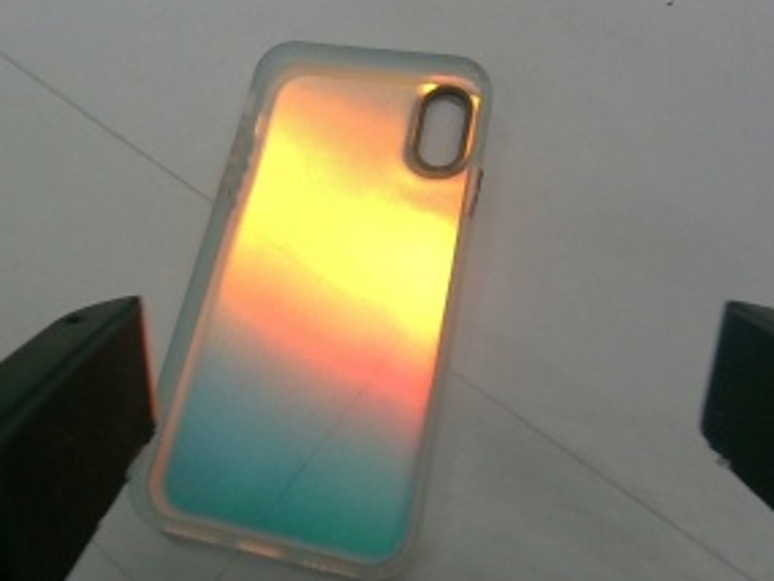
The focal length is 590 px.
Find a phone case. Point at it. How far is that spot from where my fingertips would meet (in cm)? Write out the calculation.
Where the fingertips would meet: pixel (417, 327), depth ≈ 11.2 cm
Phone case: pixel (286, 465), depth ≈ 15.6 cm
Ahead = object depth - fingertip depth = 15.6 - 11.2 = 4.4 cm
Right of the fingertips ≈ -3.1 cm
Down from the fingertips ≈ 3.9 cm
Straight-line distance = √(ahead² + right² + down²) = √(4.4² + (-3.1)² + 3.9²) = 6.6 cm
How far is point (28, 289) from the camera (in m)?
0.178
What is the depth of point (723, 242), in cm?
16.5
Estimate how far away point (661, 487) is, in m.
0.147
